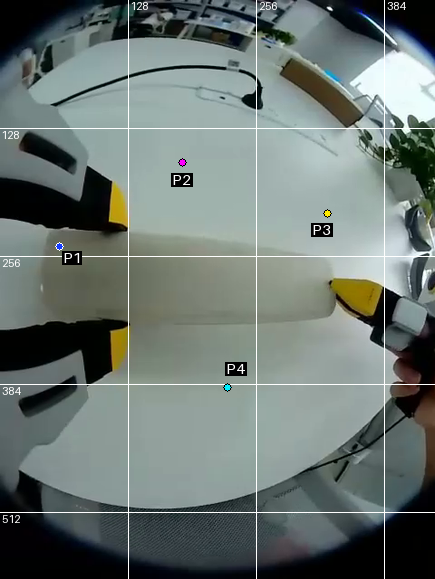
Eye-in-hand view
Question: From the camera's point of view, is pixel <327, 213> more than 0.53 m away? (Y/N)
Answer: N

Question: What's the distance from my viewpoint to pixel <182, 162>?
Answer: about 0.158 m

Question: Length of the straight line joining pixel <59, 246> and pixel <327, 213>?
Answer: about 0.285 m

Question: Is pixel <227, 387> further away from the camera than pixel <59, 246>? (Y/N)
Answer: Y

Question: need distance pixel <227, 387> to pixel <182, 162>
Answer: about 0.211 m

